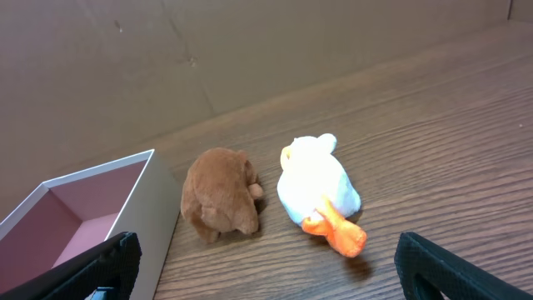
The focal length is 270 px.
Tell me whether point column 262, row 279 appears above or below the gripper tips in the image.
below
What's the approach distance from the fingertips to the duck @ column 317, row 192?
149 mm
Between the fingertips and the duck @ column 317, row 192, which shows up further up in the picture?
the duck @ column 317, row 192
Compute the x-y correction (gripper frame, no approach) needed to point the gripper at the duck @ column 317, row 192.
right 51 mm and down 76 mm
